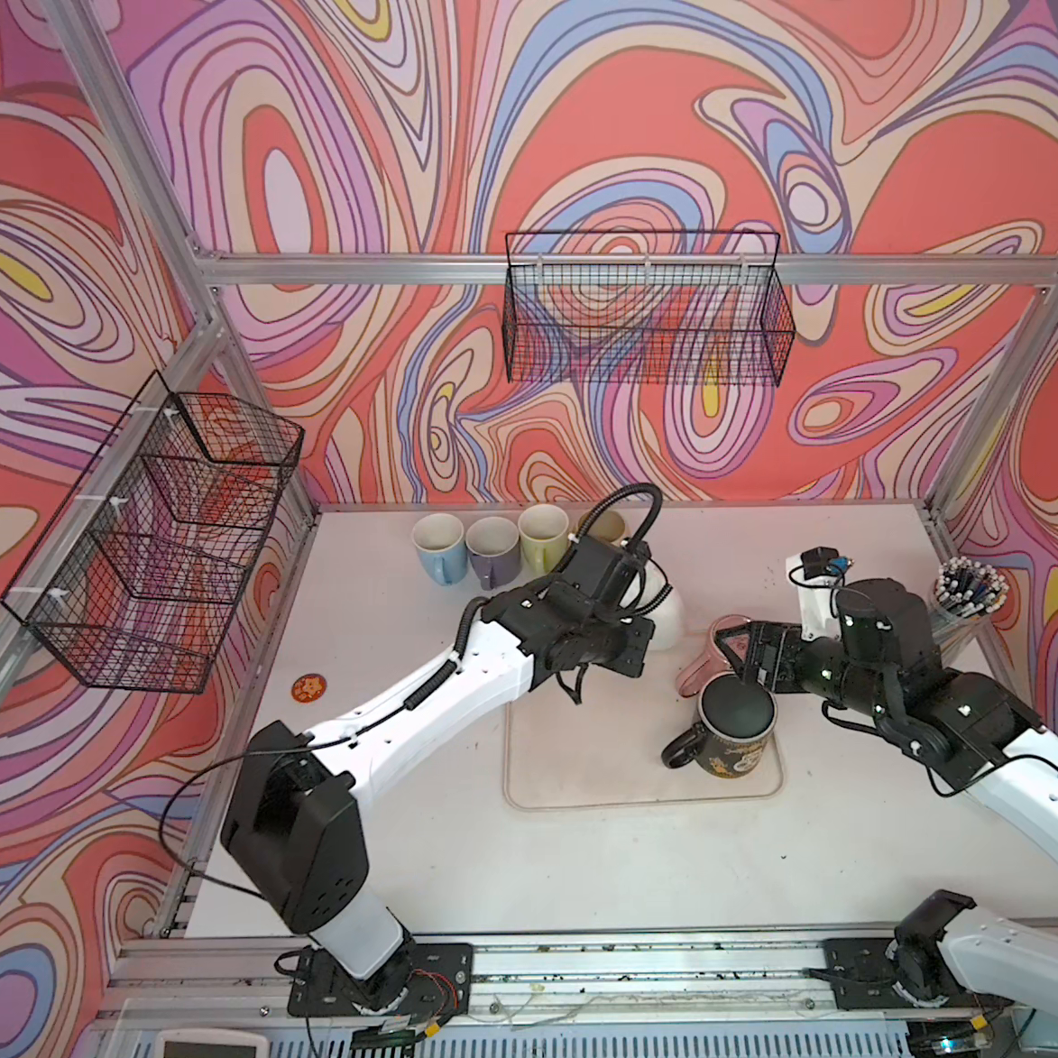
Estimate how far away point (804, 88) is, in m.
0.783
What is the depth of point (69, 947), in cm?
69.6
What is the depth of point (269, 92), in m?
0.767
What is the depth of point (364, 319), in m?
0.986
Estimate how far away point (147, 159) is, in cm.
79.2
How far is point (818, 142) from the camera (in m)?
0.826
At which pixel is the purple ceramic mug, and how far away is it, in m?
(494, 552), 1.060 m
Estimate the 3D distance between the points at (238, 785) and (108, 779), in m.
0.452
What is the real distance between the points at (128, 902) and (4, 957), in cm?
17.2
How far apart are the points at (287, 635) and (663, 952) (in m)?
0.727
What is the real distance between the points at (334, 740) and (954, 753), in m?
0.460
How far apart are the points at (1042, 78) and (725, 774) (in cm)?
92.3
